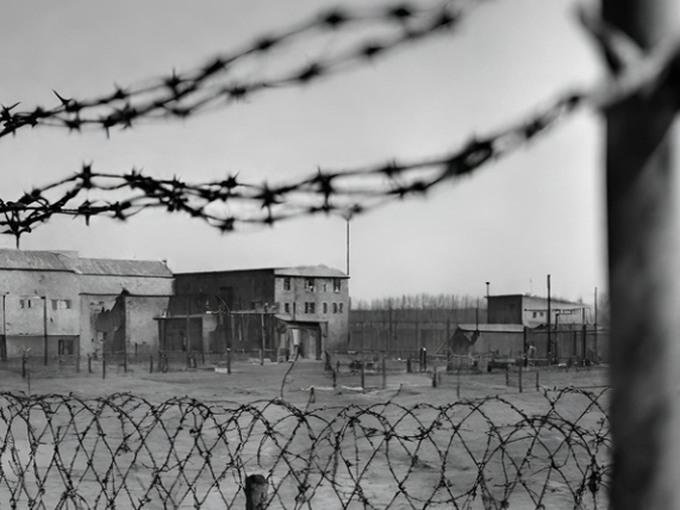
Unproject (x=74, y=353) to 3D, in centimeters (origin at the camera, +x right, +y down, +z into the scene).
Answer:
(-1735, 642, 5389)

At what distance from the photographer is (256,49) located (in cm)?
343

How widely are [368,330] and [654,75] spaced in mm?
70229

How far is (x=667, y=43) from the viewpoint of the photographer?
1.18m

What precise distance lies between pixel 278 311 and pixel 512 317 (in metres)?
17.8

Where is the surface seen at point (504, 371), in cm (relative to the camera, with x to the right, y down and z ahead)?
(743, 525, 3707)

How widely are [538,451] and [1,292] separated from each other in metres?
44.9

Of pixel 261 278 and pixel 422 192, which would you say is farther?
pixel 261 278

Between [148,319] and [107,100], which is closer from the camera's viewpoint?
[107,100]

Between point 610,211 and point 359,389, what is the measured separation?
28062 mm

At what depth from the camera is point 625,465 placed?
47.9 inches

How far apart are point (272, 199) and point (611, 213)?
89.1 inches

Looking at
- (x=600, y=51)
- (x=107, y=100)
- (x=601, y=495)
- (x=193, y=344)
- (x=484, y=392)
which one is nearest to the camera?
(x=600, y=51)

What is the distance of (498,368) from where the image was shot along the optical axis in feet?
125

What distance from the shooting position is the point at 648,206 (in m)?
1.19

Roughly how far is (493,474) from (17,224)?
1092 cm

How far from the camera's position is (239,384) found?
32798mm

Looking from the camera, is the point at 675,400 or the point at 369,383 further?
the point at 369,383

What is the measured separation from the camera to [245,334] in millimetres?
57893

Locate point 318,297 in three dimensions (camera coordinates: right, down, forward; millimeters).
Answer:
(-1631, 3220, 62523)

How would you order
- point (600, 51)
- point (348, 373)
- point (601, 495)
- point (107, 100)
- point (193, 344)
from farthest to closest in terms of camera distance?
point (193, 344) > point (348, 373) > point (601, 495) > point (107, 100) > point (600, 51)

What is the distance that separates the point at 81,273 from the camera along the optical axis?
6236 centimetres

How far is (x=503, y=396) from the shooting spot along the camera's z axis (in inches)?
1013
